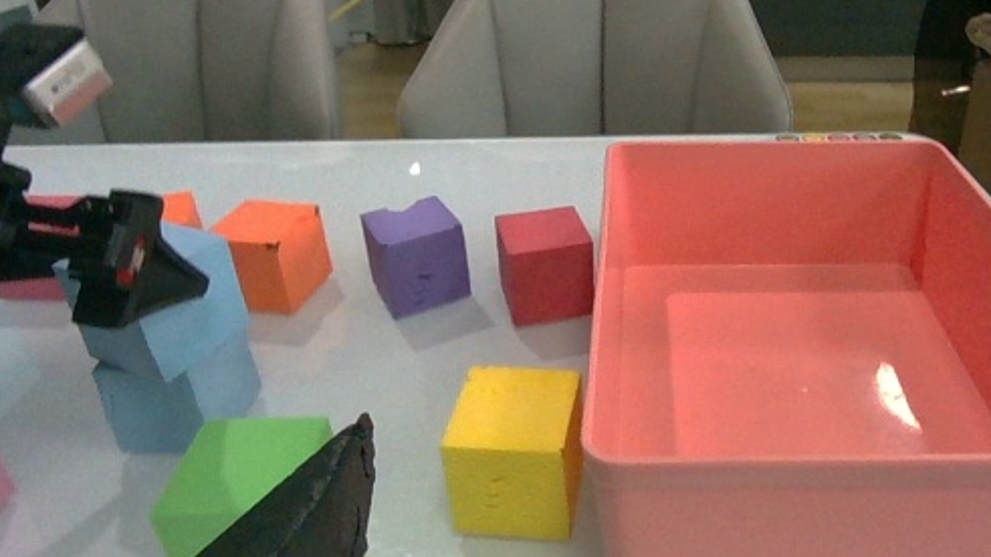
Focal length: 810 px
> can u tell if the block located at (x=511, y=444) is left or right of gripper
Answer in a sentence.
The block located at (x=511, y=444) lies to the gripper's left.
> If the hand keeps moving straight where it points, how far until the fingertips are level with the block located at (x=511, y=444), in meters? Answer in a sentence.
For the fingertips to be even with the block located at (x=511, y=444), the arm must advance 0.208 m.
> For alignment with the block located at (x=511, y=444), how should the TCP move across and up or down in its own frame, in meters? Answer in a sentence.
To center the block located at (x=511, y=444) on the tool axis, the gripper moves 0.055 m to the left and 0.199 m down.
